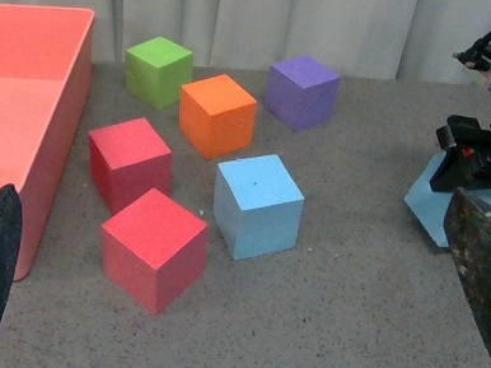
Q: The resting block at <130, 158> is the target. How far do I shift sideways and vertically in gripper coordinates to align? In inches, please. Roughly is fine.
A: 2 inches to the left and 8 inches down
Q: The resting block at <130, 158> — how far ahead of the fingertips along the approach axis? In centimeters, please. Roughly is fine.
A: approx. 29 centimeters
